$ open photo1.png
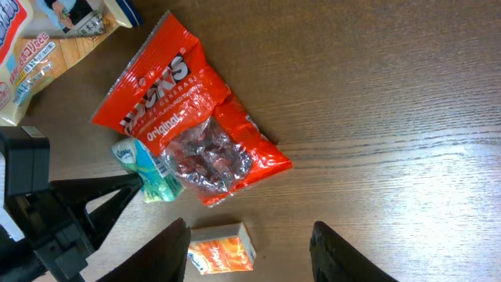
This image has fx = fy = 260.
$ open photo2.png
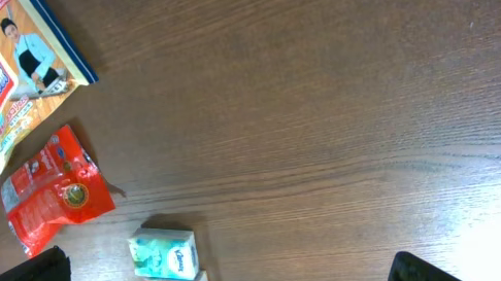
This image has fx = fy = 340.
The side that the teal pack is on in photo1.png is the left.
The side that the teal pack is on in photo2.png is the left.
